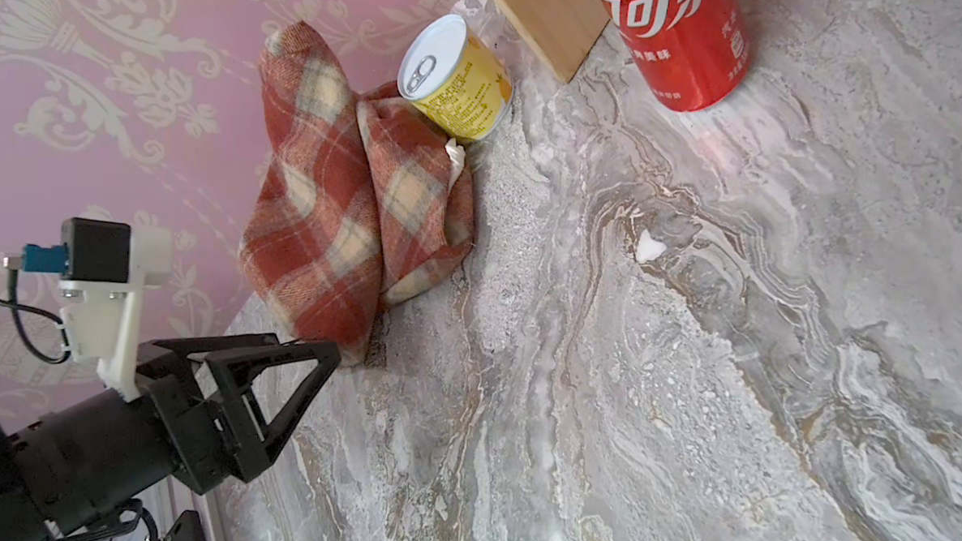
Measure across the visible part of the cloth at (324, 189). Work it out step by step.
Physical size ≈ 19.6 cm
Endpoints: (241, 271), (411, 105)
Size in the image = √((411 - 241)² + (271 - 105)²) = 238 px
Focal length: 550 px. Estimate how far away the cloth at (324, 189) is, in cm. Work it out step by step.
Distance from the camera = focal length · physical size / size in the image = 550 · 19.6 / 238 = 45.3 cm
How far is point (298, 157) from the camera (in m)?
0.468
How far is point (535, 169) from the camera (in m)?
0.426
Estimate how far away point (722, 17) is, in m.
0.303
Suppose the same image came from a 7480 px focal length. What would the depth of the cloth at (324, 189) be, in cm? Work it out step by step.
Distance from the camera = focal length · physical size / size in the image = 7480 · 19.6 / 238 = 616.0 cm
